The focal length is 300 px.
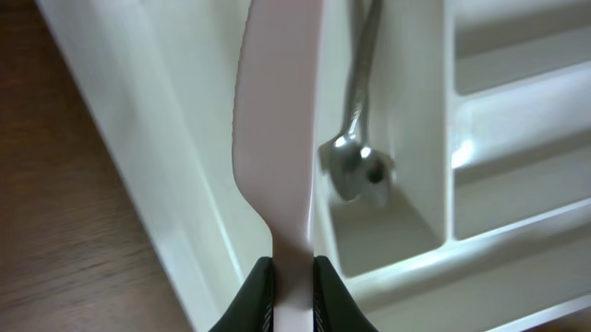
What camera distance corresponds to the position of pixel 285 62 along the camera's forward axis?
7.2cm

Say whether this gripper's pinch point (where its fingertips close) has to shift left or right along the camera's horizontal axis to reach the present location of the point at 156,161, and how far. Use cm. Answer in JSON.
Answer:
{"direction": "left", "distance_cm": 8.5}

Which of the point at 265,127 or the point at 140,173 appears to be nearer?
the point at 265,127

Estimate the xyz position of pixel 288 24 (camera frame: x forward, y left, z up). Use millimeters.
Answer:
(69, 2, 33)

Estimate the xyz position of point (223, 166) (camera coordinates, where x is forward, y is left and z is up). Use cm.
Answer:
(19.7, 4.8, 0.0)

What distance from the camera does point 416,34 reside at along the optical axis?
0.552 feet

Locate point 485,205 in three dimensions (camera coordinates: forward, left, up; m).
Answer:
(0.230, -0.145, -0.030)

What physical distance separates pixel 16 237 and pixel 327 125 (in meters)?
0.21

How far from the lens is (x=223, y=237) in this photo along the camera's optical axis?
216 mm

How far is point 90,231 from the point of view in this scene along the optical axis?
0.20 meters

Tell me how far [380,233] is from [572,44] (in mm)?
183

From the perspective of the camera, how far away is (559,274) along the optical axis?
276mm

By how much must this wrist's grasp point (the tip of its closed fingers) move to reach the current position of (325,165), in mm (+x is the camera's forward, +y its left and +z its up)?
(116, -21, 34)

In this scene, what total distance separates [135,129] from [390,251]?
0.18 meters

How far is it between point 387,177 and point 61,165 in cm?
21.5

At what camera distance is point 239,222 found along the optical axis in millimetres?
215

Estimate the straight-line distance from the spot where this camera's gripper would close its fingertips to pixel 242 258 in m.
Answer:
0.14

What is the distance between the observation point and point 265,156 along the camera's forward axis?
79mm

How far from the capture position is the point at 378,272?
20.3 centimetres

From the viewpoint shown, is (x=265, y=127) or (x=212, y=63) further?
(x=212, y=63)

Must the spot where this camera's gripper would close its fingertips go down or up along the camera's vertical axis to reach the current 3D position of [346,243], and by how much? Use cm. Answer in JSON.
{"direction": "down", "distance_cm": 2.1}

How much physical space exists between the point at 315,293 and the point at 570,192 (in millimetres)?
256

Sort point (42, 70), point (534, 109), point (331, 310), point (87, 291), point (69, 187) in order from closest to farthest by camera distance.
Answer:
point (331, 310) → point (42, 70) → point (69, 187) → point (87, 291) → point (534, 109)

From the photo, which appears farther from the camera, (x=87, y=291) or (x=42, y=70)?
(x=87, y=291)

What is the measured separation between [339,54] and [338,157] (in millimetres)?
68

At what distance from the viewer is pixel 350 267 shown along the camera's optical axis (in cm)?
20.2

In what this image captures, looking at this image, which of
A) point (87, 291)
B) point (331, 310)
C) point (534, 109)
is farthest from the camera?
point (534, 109)
